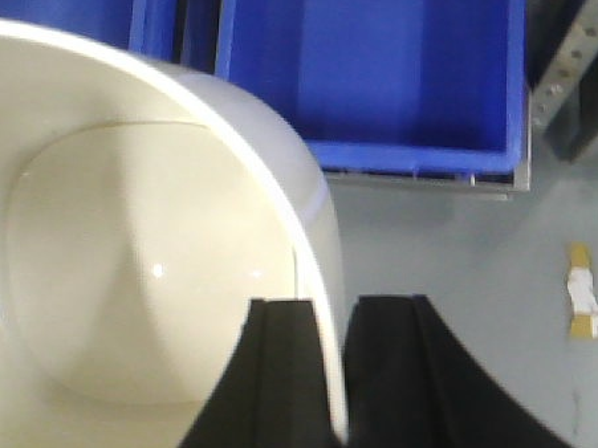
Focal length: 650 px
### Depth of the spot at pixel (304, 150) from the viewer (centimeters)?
14.0 cm

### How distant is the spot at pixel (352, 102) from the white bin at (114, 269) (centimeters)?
73.7 cm

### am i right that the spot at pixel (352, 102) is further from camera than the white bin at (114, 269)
yes

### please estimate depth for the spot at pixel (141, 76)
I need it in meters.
0.115 m

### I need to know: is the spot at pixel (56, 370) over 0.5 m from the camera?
no

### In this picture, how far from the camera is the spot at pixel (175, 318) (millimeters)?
188 mm

